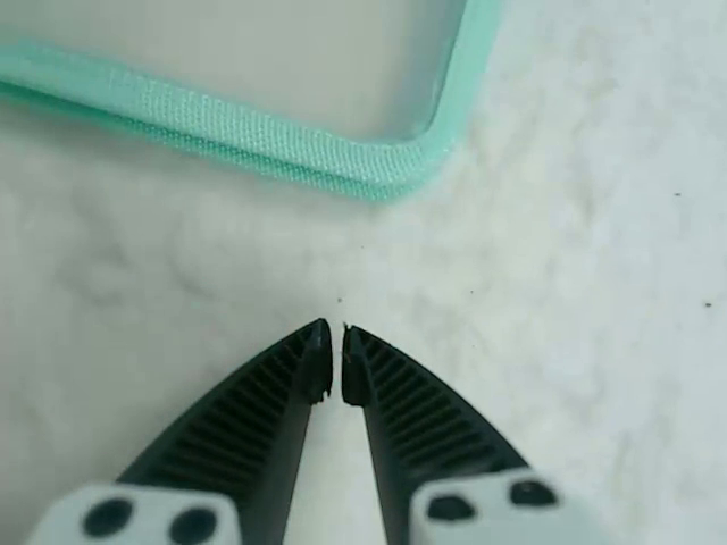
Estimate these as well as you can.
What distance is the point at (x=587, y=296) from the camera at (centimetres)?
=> Its depth is about 18.5 centimetres.
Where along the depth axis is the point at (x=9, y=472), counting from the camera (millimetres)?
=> About 145 millimetres.
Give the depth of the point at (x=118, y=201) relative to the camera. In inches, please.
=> Roughly 6.3 inches from the viewpoint.
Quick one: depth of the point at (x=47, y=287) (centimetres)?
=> Roughly 15.3 centimetres from the viewpoint.
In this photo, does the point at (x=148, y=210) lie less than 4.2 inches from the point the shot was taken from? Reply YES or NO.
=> NO
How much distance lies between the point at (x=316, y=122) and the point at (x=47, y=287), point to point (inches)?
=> It's about 3.8 inches.
